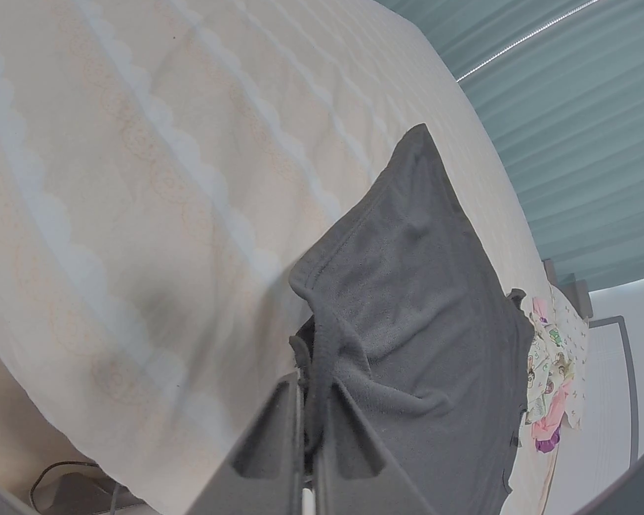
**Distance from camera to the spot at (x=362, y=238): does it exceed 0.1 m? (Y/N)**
Y

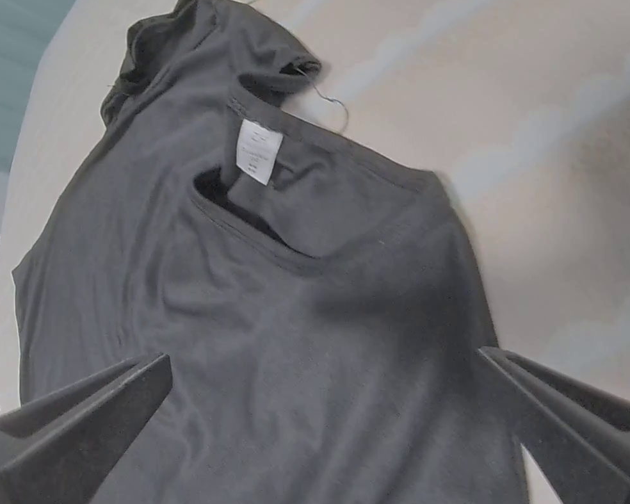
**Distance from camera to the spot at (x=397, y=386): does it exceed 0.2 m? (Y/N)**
N

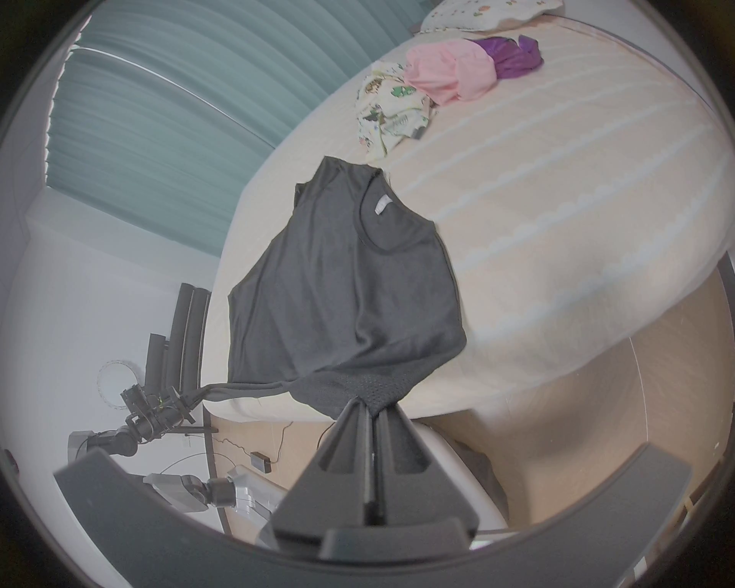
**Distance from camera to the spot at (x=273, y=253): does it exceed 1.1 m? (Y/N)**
N

